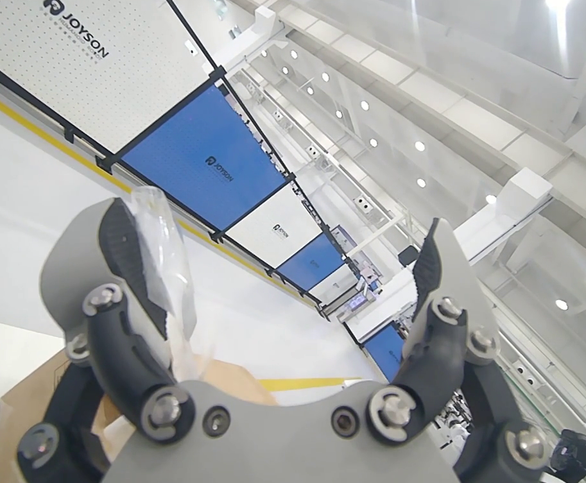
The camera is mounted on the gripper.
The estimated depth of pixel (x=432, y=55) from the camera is 879 centimetres.
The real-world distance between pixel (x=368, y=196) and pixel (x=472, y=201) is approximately 348 centimetres.
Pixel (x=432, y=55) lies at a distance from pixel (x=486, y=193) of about 455 centimetres.
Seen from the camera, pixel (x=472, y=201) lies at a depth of 1010 centimetres.
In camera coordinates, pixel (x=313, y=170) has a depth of 1239 centimetres.
